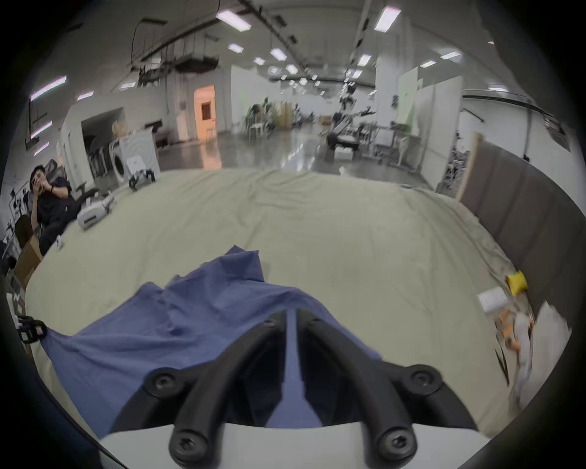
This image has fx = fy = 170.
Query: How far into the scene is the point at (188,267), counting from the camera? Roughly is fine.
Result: 29 centimetres
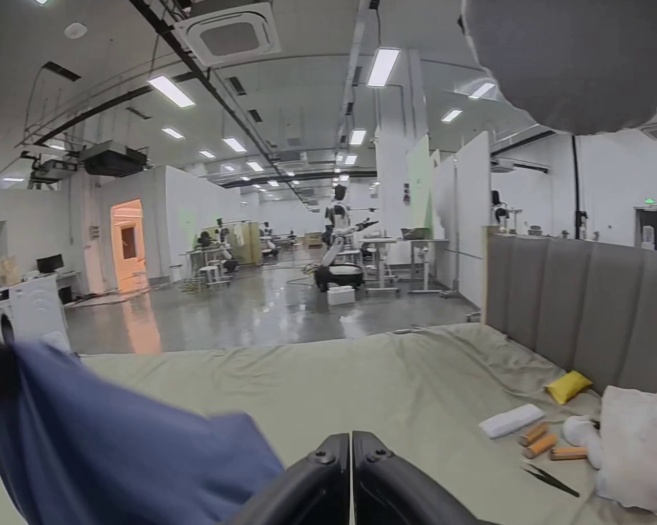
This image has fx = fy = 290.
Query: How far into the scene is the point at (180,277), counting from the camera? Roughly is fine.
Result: 632 centimetres
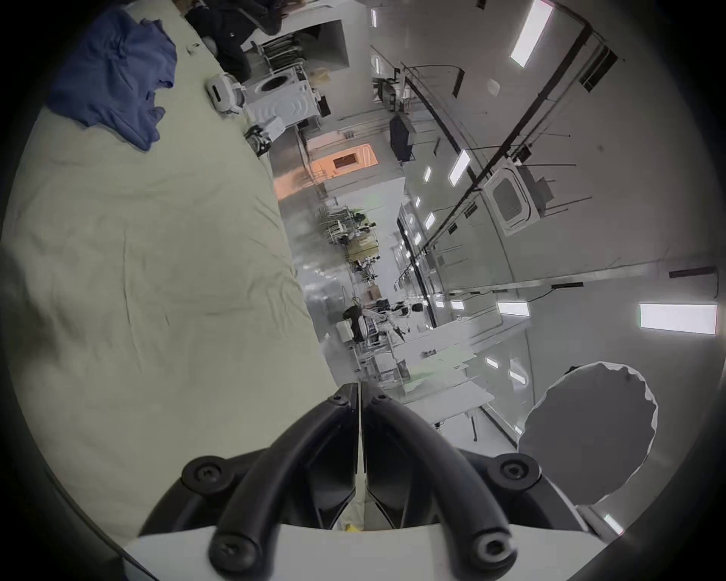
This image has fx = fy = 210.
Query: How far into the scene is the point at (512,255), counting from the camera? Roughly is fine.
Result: 499 centimetres
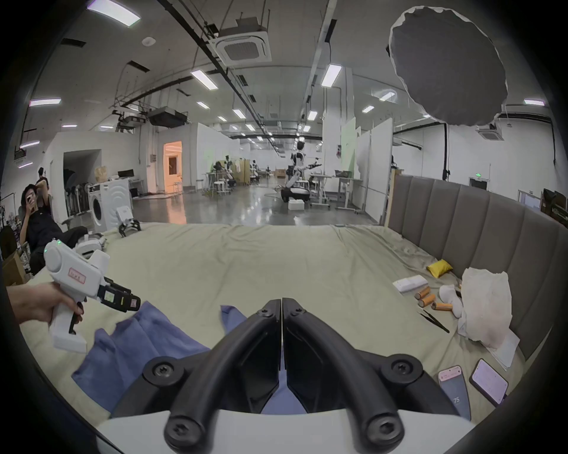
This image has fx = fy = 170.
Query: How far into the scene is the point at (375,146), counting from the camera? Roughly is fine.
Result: 254 centimetres
